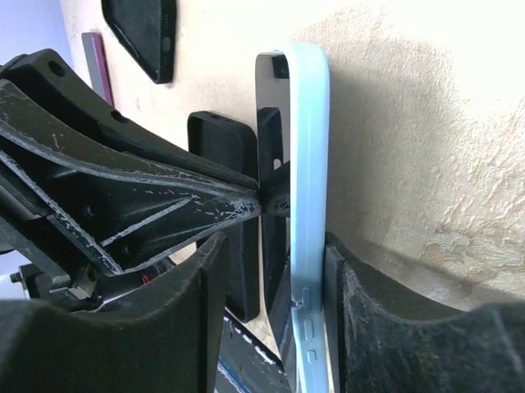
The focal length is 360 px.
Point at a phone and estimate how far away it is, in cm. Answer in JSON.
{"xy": [291, 67], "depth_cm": 10.8}
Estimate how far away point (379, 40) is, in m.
0.130
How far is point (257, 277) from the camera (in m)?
0.251
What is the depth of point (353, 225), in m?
0.165
